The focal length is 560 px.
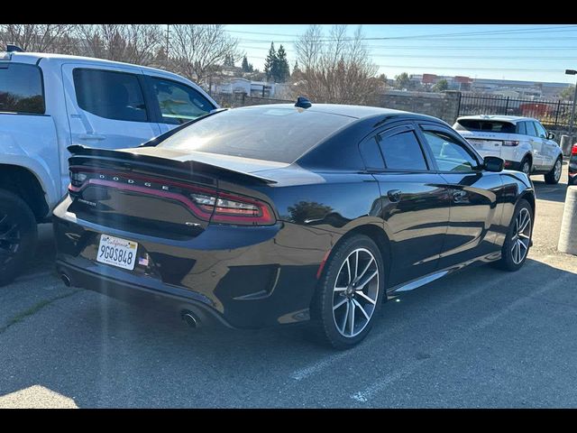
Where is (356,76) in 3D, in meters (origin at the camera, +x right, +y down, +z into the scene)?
(3.83, -7.89, 31.59)

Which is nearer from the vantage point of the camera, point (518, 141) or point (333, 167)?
point (333, 167)

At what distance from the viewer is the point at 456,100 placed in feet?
83.1

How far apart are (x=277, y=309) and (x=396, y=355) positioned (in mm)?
1037

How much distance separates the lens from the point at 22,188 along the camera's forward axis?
16.4 feet

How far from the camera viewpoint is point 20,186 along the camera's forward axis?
16.3 feet

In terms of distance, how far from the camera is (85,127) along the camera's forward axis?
206 inches

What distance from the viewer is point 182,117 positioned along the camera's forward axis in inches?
250

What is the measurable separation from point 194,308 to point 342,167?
1.39 metres

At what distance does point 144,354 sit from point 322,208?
4.79 feet

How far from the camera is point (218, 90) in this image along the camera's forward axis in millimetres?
43938

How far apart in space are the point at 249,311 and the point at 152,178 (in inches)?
37.9

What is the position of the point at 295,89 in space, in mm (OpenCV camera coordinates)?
(419, -7850, 34781)

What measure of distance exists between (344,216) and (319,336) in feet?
2.65

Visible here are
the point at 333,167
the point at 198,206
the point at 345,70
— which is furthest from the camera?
the point at 345,70

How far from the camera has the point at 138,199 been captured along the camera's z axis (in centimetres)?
336

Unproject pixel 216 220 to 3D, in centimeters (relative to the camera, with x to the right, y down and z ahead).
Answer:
(-40, 2, 312)

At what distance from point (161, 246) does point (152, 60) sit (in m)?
27.5

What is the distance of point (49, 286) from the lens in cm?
478

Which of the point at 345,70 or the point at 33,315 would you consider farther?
the point at 345,70

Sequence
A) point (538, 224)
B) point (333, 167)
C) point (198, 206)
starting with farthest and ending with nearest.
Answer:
1. point (538, 224)
2. point (333, 167)
3. point (198, 206)

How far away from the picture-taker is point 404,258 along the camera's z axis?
4219mm

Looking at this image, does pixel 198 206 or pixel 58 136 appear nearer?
pixel 198 206
